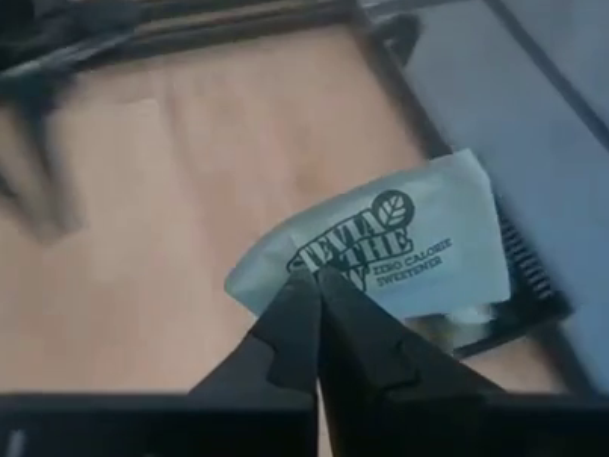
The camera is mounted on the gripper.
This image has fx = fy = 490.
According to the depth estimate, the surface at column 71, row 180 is 43.5 cm from the camera.
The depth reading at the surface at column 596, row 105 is 184.6 cm.
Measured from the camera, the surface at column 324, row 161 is 48.6 cm away.
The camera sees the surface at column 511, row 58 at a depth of 190.9 cm.
